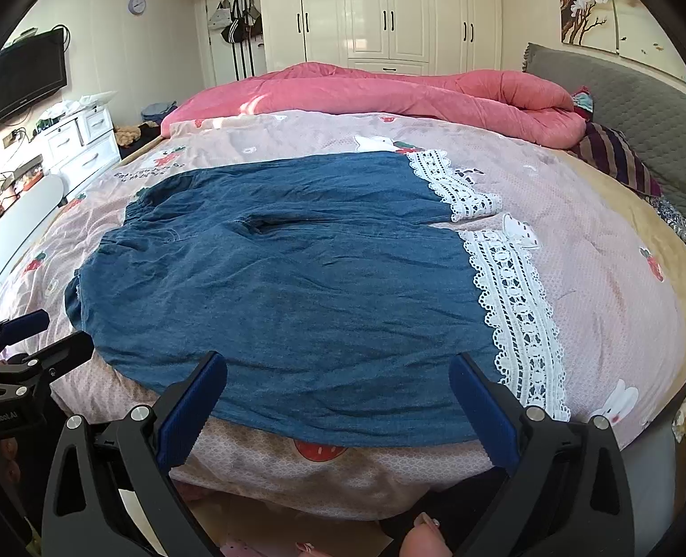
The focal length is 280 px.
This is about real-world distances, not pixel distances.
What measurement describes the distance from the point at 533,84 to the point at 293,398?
125.3 cm

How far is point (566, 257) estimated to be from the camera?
236 millimetres

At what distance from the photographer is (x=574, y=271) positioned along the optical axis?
21.8 centimetres

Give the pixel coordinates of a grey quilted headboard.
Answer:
[631, 102]

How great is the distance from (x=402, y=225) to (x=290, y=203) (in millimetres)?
135

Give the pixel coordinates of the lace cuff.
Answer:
(515, 307)

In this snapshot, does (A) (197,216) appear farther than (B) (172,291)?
Yes

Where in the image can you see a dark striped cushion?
[617,160]

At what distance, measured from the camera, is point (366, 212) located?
29.5 centimetres

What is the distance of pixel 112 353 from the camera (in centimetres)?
16.5

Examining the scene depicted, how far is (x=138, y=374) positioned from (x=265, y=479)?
0.125 metres

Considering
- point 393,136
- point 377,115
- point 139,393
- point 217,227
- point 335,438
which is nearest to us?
point 335,438

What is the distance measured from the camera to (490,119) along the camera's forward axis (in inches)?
25.20

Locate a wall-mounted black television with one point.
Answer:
(23, 83)

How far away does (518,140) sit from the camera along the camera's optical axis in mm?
615

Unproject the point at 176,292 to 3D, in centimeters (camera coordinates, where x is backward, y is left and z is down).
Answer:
(-21.2, 14.8, 1.3)

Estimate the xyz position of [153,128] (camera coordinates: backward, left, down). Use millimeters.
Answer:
(-1338, 1301, -1033)

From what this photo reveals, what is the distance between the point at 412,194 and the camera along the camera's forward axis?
0.331 metres

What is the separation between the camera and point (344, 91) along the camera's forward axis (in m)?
0.652

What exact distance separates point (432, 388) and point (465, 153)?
0.471 m

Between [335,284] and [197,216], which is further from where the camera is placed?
[197,216]
